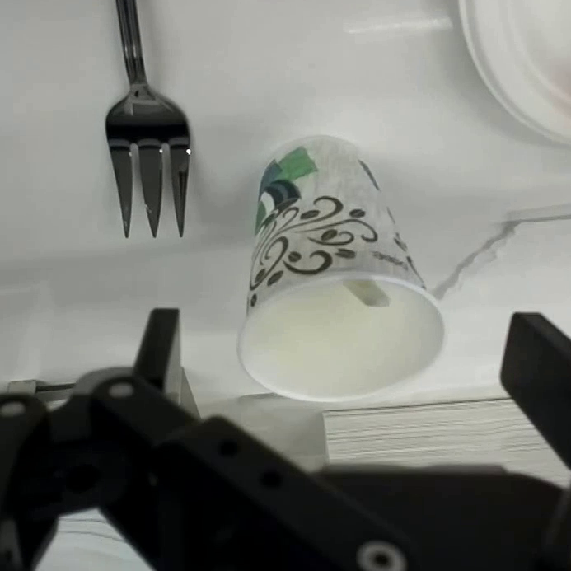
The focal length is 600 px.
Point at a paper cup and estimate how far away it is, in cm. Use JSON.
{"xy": [343, 329], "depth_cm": 26.9}
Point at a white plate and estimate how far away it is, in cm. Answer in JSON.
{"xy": [570, 36], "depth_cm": 27.6}
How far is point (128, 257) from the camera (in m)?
0.38
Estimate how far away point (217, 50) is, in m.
0.28
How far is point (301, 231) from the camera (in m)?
0.25
